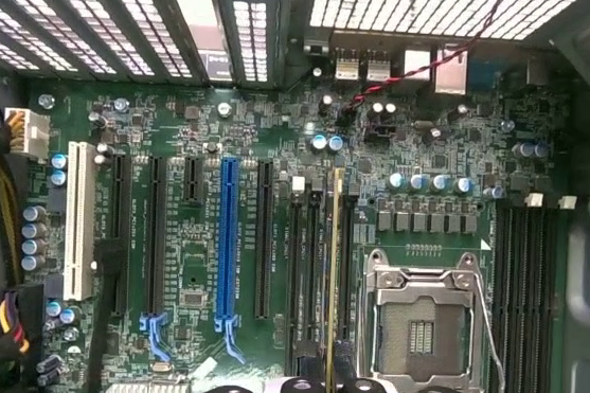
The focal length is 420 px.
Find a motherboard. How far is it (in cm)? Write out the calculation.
Location: (226, 191)
Edges: (25, 268), (517, 272)
Apparent size = sqrt((517 - 25)^2 + (272 - 268)^2) = 492 px
Actual size ≈ 28.4 cm
Distance = focal length * actual size / apparent size = 420 * 28.4 / 492 = 24.2 cm
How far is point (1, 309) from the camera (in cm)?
20.7
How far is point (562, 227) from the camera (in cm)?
25.6
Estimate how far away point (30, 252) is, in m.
0.23
